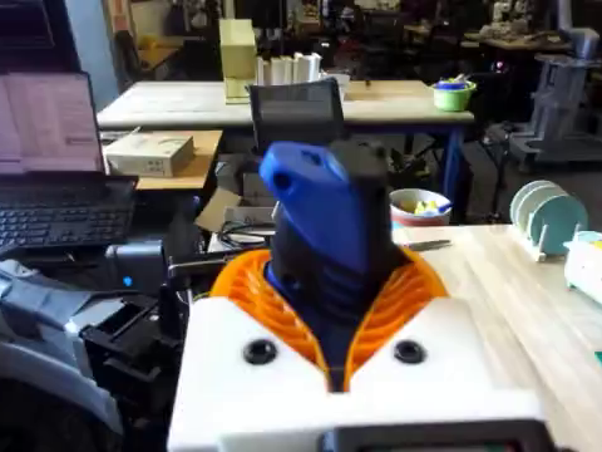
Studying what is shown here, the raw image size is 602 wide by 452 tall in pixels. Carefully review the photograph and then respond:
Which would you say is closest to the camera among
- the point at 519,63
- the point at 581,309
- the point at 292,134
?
the point at 581,309

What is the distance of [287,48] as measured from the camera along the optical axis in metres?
3.835

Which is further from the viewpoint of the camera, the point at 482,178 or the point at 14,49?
the point at 482,178

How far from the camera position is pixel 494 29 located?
12.878 feet

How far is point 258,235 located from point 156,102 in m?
1.310

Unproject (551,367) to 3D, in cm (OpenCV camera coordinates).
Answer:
(32.7, 18.5, 58.4)

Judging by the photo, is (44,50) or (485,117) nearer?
(44,50)

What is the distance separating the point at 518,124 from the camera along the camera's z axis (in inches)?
137.90

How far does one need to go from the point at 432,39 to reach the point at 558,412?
13.886ft

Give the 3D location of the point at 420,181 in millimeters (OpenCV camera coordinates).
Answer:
(685, -255, 2585)

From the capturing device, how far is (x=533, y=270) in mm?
768

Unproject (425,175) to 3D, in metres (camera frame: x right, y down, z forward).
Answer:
(0.711, -0.290, 2.574)

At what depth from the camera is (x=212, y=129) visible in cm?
174.7

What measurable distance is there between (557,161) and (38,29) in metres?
2.974

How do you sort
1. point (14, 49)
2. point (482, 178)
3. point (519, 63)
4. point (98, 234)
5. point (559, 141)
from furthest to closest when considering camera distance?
point (519, 63)
point (559, 141)
point (482, 178)
point (14, 49)
point (98, 234)

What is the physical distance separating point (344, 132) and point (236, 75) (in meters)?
0.558

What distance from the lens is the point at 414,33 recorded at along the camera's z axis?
14.407 ft

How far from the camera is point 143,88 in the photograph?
2.112m

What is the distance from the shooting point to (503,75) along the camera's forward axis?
3.626 meters

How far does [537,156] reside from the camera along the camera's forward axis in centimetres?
306.6

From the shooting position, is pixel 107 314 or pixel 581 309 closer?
pixel 107 314

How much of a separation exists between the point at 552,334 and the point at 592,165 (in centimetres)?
303.2

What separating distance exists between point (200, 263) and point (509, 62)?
4.079 m
